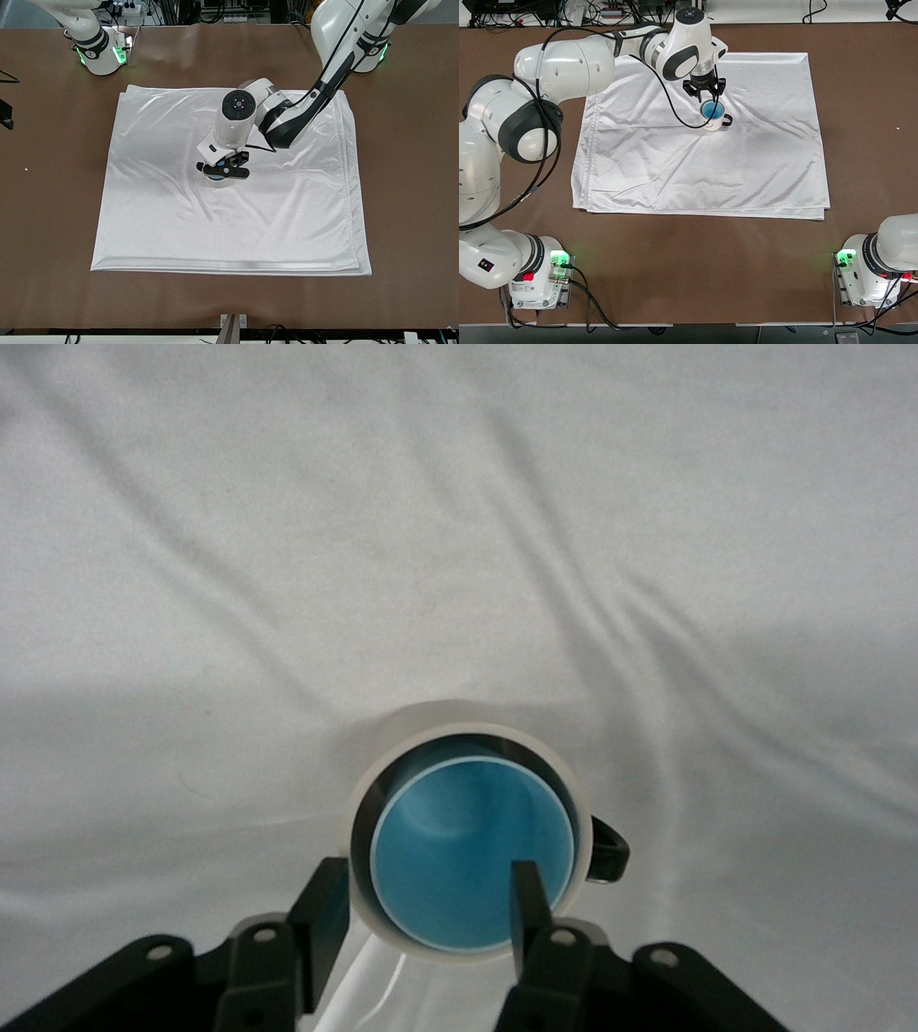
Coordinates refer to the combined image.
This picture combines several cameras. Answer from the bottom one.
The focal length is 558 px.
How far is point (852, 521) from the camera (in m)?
0.299
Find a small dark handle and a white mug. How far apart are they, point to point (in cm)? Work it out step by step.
Small dark handle: at (608, 852), depth ≈ 26.9 cm
White mug: at (463, 740), depth ≈ 21.1 cm
Offset in the image plane ≈ 9.2 cm
Depth offset = 26.9 - 21.1 = 5.8 cm
Distance = √(offset in the image plane² + depth offset²) = √(9.2² + 5.8²) = 10.9 cm
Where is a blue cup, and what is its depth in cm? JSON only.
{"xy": [466, 850], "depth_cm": 26.4}
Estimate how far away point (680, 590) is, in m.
0.292
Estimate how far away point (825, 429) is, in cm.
29.1
